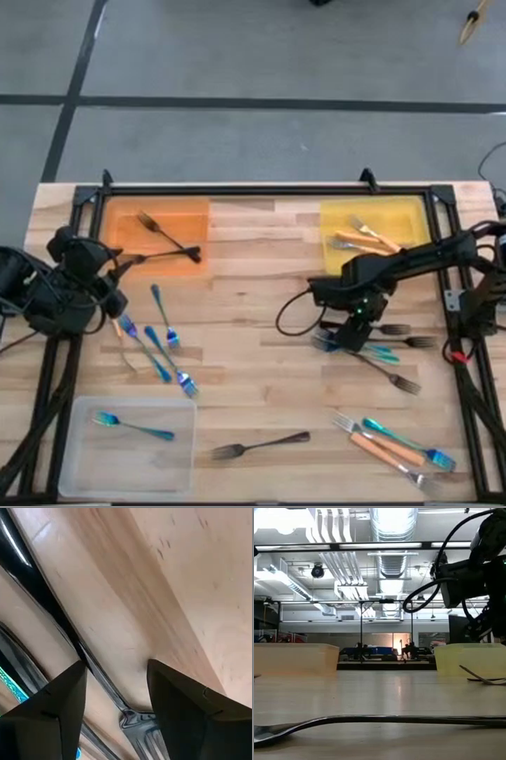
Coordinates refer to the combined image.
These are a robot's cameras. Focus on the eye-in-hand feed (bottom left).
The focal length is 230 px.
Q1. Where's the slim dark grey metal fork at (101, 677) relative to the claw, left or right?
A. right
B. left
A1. B

